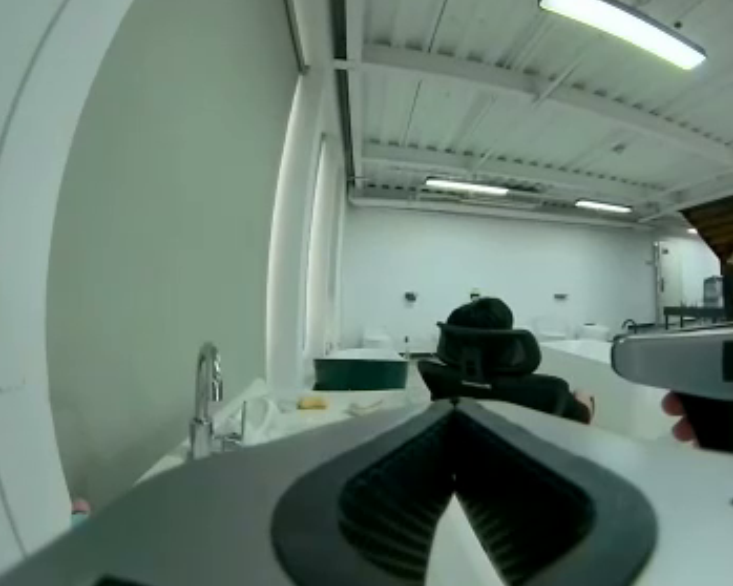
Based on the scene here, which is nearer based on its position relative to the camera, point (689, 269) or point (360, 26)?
point (360, 26)

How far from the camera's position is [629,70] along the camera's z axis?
4.932ft

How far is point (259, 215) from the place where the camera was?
1.572 meters

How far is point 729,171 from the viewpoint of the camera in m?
2.265

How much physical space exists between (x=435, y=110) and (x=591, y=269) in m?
3.669

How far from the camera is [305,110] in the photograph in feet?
6.061

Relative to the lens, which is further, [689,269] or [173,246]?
[689,269]

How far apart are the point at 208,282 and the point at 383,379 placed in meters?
1.472

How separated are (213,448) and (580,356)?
2843mm

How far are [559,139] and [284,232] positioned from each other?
3.087 meters

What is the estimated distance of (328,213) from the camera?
2.857 meters

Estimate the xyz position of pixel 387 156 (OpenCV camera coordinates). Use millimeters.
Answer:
(204, -1655, 3642)

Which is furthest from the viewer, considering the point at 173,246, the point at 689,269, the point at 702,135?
the point at 689,269

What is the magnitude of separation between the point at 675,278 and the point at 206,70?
644.6 centimetres

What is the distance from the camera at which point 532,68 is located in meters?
1.828

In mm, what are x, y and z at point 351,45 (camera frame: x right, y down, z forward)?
(-181, -1581, 1717)

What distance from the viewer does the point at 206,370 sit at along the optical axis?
517 mm

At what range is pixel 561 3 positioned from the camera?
92.4cm

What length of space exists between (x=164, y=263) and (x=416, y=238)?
412.0 centimetres

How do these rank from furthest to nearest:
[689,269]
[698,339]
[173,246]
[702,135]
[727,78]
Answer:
1. [689,269]
2. [702,135]
3. [727,78]
4. [173,246]
5. [698,339]

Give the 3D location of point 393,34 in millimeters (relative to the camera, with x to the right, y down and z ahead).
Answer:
(93, -1796, 1795)

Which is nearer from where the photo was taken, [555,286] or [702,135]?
[702,135]

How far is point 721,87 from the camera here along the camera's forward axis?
3.947 feet
